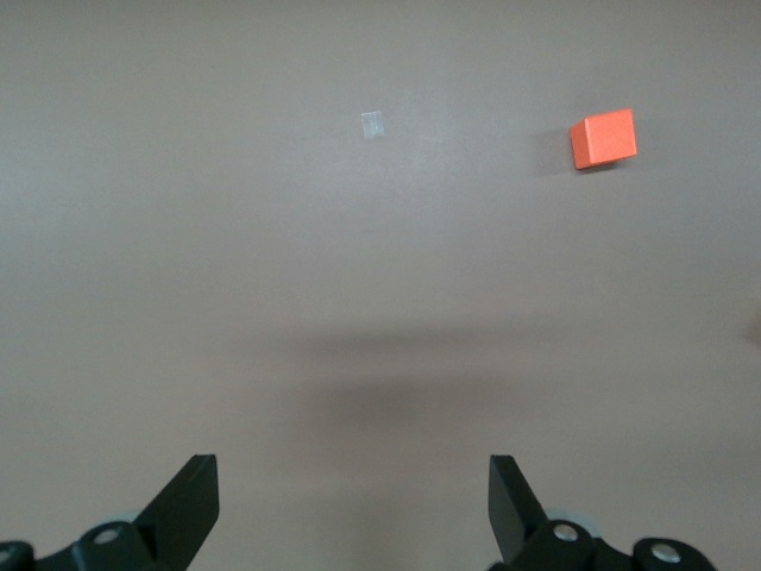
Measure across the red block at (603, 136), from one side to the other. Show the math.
Physical size ≈ 5.1 cm
Edge pixels: (598, 114), (609, 162)
Size in pixels = √((609 - 598)² + (162 - 114)²) = 49 px
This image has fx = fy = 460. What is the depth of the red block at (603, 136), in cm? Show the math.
Distance = focal length × physical size / size in pixels = 460 × 5.1 / 49 = 47.9 cm
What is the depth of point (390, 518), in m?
0.610
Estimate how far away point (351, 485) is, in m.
0.606
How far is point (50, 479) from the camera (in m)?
0.632
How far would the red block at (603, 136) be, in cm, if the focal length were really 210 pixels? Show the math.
Distance = focal length × physical size / size in pixels = 210 × 5.1 / 49 = 21.9 cm
